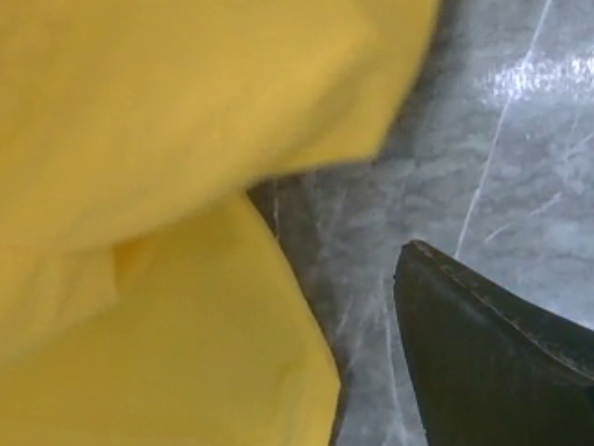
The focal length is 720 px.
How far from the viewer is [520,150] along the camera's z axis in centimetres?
37.2

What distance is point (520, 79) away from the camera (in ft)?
1.209

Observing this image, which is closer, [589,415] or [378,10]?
[589,415]

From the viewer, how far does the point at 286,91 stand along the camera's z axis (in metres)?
0.345

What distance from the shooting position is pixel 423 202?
40.6 centimetres

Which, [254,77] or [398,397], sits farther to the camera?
[398,397]

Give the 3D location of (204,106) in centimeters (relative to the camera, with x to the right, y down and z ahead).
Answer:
(-4.5, -5.6, 34.1)

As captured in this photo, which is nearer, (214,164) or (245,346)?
(214,164)

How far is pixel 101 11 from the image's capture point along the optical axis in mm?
314

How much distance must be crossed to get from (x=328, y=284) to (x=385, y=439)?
9.4 centimetres

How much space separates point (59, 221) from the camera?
1.085 ft

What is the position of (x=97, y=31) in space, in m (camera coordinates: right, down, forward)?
(-0.092, -0.088, 0.317)

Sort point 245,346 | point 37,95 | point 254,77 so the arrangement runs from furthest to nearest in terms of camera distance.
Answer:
1. point 245,346
2. point 254,77
3. point 37,95

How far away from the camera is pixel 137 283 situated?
398mm

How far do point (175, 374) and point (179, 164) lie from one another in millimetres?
142

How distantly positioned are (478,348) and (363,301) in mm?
330

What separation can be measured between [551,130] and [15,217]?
260 millimetres

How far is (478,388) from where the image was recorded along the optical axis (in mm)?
108

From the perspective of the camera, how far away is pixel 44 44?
30.7 centimetres

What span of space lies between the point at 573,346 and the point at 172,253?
0.330m

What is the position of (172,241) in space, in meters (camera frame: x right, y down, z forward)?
(-0.071, 0.010, 0.406)

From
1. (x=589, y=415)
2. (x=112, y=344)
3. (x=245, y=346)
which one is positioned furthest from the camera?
(x=245, y=346)

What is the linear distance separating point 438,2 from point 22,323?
0.271 metres
